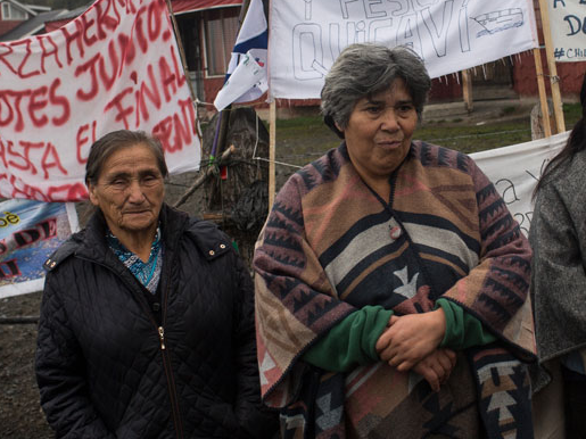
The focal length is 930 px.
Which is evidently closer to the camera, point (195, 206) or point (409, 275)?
point (409, 275)

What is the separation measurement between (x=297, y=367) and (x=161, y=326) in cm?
54

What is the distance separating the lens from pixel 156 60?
5.18 meters

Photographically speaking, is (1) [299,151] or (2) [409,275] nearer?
(2) [409,275]

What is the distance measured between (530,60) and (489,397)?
15.6 meters

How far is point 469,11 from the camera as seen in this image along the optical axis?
477 cm

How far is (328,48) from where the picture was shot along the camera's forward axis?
16.4 feet

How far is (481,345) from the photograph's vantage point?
256 centimetres

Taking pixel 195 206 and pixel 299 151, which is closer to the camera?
pixel 195 206

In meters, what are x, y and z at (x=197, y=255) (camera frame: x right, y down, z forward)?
(-0.30, 0.11, 3.04)

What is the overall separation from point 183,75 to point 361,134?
2.59 metres

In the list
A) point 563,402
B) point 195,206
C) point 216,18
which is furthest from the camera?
point 216,18

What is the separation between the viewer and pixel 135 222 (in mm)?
3027

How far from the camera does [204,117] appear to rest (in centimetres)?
719

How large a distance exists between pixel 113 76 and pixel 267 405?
3.14 metres

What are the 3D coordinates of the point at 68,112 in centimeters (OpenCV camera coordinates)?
(-129, -63, 551)

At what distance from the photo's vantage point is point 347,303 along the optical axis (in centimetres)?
253

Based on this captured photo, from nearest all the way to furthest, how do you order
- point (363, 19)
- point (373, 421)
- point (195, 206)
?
point (373, 421) < point (363, 19) < point (195, 206)

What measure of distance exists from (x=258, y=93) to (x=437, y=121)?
39.5ft

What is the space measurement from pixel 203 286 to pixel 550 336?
1128mm

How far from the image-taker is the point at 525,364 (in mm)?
2610

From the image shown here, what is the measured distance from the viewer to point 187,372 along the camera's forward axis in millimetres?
2905

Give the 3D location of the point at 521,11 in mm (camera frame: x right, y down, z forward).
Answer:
(1174, -1067, 4649)
